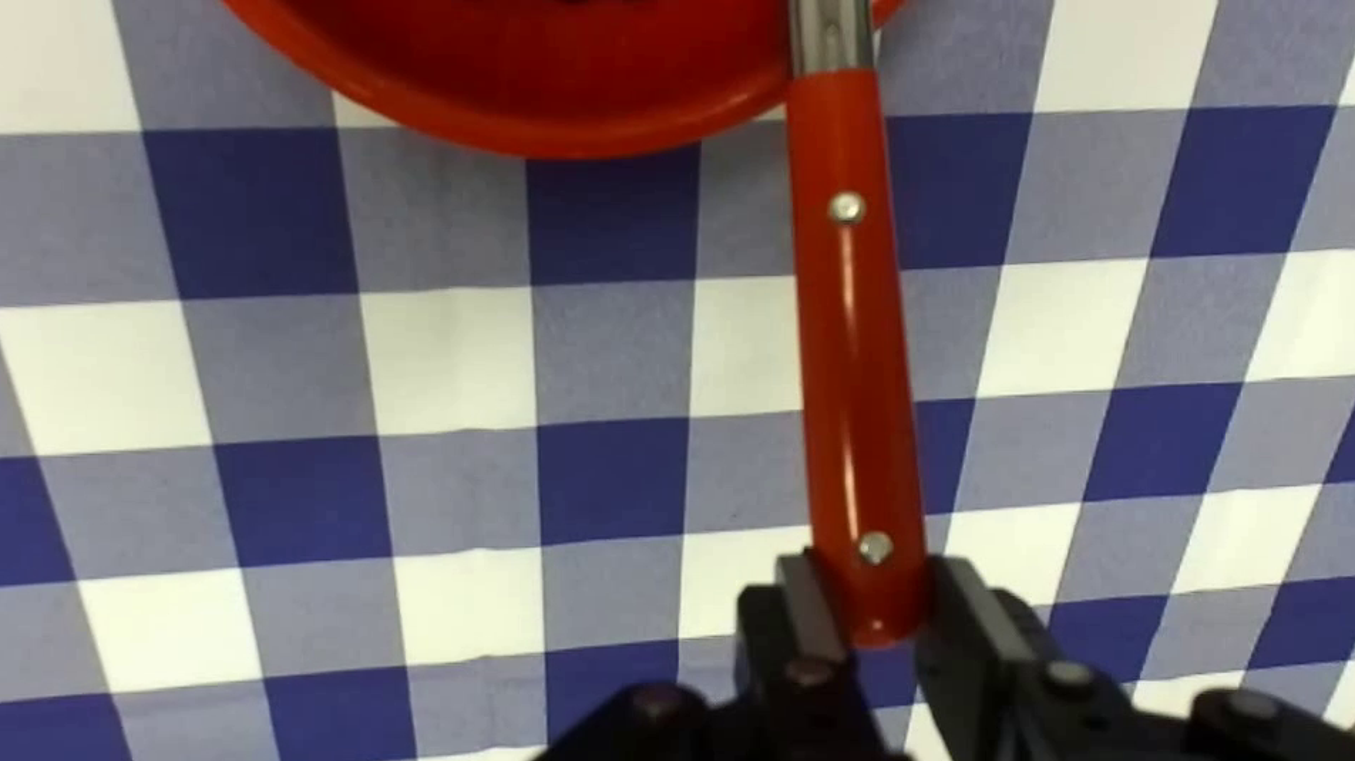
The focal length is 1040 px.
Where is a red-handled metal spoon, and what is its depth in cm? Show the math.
Pixel: (853, 326)
Opposite edges: (799, 327), (902, 317)
Size in pixels = √((902 − 799)² + (327 − 317)²) = 103 px
Actual size ≈ 1.6 cm
Distance from the camera = focal length × actual size ÷ size in pixels = 1040 × 1.6 ÷ 103 = 16.2 cm
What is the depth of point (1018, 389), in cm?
31.0
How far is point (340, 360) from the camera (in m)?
0.273
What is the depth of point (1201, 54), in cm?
26.8
